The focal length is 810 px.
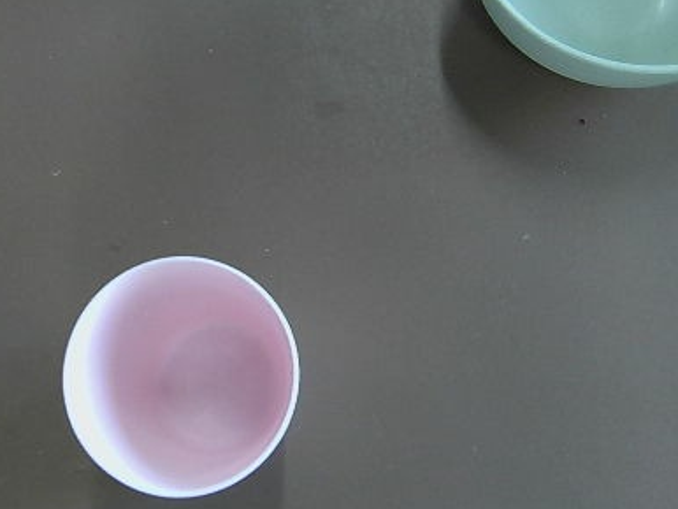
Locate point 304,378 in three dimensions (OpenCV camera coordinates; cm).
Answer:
(-1.5, 5.2, 34.3)

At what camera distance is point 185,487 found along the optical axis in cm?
26.2

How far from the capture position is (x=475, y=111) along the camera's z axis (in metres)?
0.367

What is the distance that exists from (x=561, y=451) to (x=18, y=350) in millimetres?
230

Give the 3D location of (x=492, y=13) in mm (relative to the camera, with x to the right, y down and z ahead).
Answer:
(62, -99, 334)

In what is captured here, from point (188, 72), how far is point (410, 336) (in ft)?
0.515

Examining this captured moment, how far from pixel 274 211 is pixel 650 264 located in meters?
0.159

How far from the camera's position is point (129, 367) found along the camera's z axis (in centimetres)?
31.5

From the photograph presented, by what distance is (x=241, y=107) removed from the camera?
1.207 ft

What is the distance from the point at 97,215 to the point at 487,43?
193mm

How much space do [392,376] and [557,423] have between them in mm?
67

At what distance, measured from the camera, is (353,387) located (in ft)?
1.120

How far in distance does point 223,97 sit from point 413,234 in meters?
0.107

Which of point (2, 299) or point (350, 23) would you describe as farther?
point (350, 23)

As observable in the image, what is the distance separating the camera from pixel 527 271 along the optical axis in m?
0.352

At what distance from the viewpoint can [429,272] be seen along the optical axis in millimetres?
352

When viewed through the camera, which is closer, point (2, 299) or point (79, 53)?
point (2, 299)

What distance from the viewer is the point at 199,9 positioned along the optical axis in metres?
0.378

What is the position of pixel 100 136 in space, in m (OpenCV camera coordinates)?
(-0.110, -0.055, 0.365)

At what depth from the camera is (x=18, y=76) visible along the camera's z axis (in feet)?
1.218
